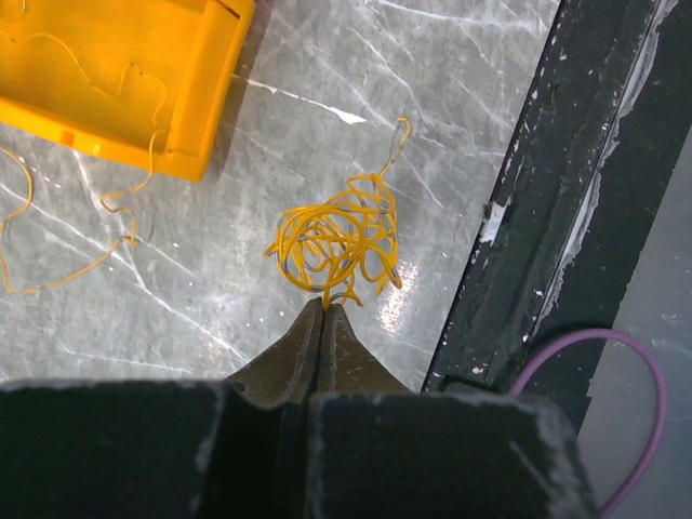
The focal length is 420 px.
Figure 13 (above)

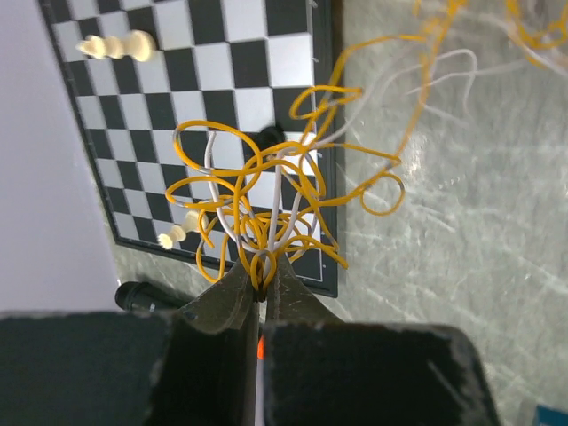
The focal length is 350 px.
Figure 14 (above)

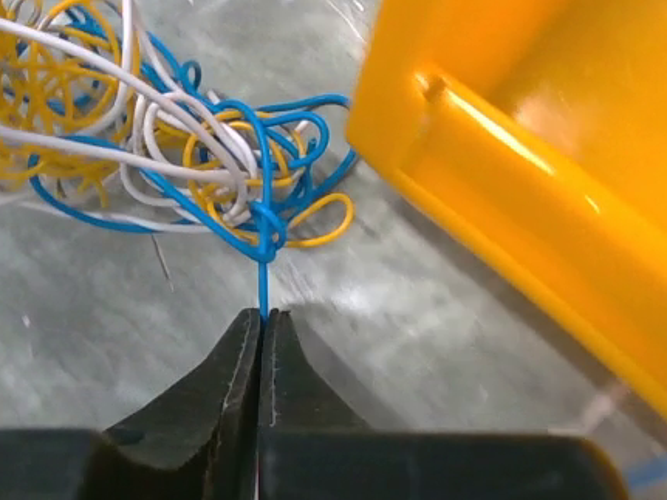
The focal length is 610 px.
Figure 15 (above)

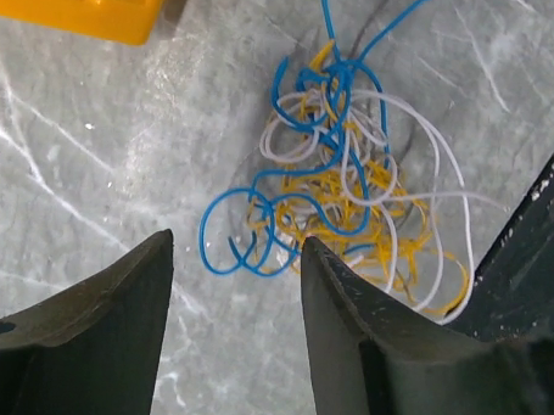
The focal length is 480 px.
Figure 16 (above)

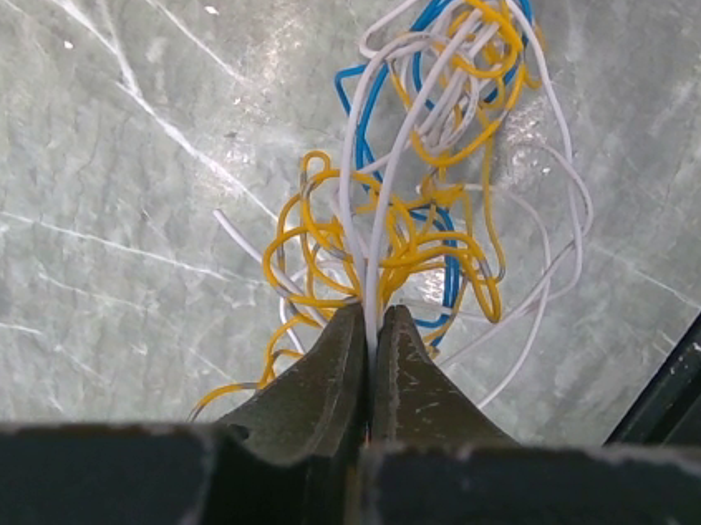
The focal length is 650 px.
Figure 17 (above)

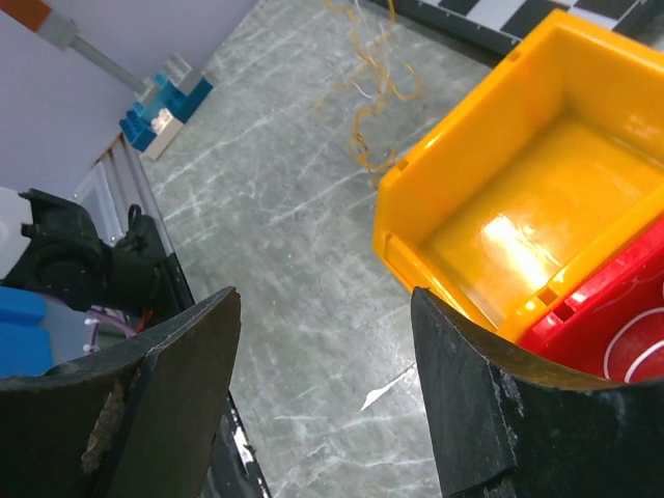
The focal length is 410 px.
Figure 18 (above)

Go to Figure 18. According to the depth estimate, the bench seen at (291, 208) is 39.7 cm from the camera.
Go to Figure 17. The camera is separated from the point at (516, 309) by 24.1 cm.
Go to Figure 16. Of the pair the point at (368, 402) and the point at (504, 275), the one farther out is the point at (504, 275).
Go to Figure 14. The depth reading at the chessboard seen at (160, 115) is 34.1 cm.
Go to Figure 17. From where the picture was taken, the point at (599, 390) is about 25.2 cm away.
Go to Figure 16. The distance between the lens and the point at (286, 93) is 21.5 cm.
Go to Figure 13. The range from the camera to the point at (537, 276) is 31.1 cm.
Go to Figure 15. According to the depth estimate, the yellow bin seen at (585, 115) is 14.0 cm from the camera.
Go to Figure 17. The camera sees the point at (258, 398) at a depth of 9.2 cm.
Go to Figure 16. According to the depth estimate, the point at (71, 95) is 21.4 cm from the camera.
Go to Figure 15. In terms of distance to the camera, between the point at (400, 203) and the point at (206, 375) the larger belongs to the point at (400, 203).
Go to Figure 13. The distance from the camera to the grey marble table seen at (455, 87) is 29.6 cm.
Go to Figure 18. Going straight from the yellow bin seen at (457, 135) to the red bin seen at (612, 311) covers 12.9 cm.
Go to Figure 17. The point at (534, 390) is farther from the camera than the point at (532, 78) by 4.8 cm.
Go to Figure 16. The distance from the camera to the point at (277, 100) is 21.4 cm.
